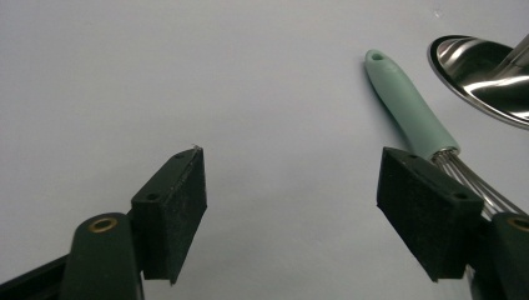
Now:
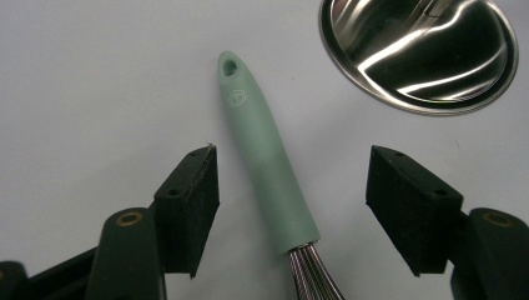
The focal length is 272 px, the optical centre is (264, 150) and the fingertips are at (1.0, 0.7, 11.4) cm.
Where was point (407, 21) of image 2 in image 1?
[499, 66]
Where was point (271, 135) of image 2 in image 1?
[415, 93]
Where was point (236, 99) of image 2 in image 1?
[387, 70]
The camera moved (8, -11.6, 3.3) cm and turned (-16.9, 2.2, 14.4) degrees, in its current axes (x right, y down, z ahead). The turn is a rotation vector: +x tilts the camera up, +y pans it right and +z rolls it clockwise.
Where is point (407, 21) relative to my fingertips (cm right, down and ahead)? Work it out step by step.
In image 1: (499, 66)
Lens distortion: small
Without the rotation = (499, 66) rotated by (16.9, -2.2, -14.4) degrees = (480, -96)
Disparity in y = -96 − 21 = -117 px
Pixels from centre = -96 − 150 = -246 px
Depth = (focal length × move down − pixels from centre × move ahead) / disparity = (272 × (-11.6) − (-246) × 3.3) / (-117) = (-3155.2 − (-811.8)) / (-117) = -2343.4 / (-117) = 20.0 cm
Right of the camera = (x − centre x) × depth / focal length = (407 − 264) × 20.0 / 272 = 10.5 cm
Down from the camera = (y − centre y) × depth / focal length = (21 − 150) × 20.0 / 272 = -9.5 cm
From the fingertips = (right, down, depth) − fingertips = (10.5, -9.5, 20.0) − (1.0, 0.7, 11.4) = (9.5, -10.2, 8.6) cm
Is that point where the fingertips would close? no
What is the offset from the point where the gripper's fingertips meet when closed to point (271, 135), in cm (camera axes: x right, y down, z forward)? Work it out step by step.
In image 1: (415, 93)
Lens distortion: small
Without the rotation = (415, 93) rotated by (16.9, -2.2, -14.4) degrees = (390, -37)
Disparity in y = -37 − 135 = -172 px
Pixels from centre = -37 − 150 = -187 px
Depth = (focal length × move down − pixels from centre × move ahead) / disparity = (272 × (-11.6) − (-187) × 3.3) / (-172) = (-3155.2 − (-617.1)) / (-172) = -2538.1 / (-172) = 14.8 cm
Right of the camera = (x − centre x) × depth / focal length = (271 − 264) × 14.8 / 272 = 0.4 cm
Down from the camera = (y − centre y) × depth / focal length = (135 − 150) × 14.8 / 272 = -0.8 cm
From the fingertips = (right, down, depth) − fingertips = (0.4, -0.8, 14.8) − (1.0, 0.7, 11.4) = (-0.6, -1.5, 3.4) cm
Is that point where the fingertips would close? no
